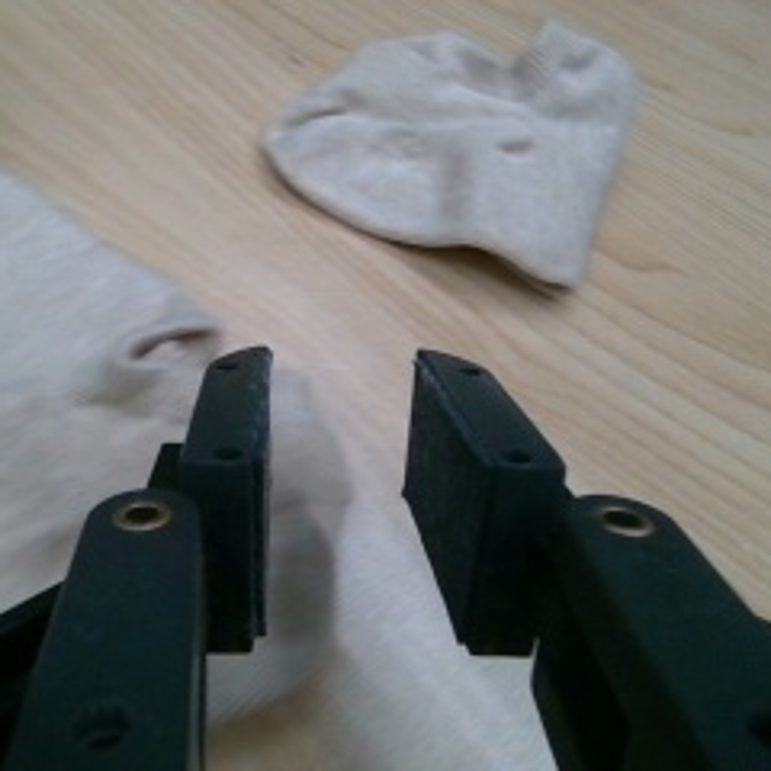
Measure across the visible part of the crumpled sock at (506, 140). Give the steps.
Physical size ≈ 8.7 cm
Edges: (314, 87), (614, 170)
Size in the image = √((614 - 314)² + (170 - 87)²) = 311 px
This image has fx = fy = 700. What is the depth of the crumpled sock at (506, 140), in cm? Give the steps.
Depth = focal length · physical size / size in the image = 700 · 8.7 / 311 = 19.6 cm
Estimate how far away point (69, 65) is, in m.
0.216
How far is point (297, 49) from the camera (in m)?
0.240
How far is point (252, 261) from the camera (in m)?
0.178
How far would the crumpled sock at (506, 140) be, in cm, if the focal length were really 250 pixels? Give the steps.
Depth = focal length · physical size / size in the image = 250 · 8.7 / 311 = 7.0 cm
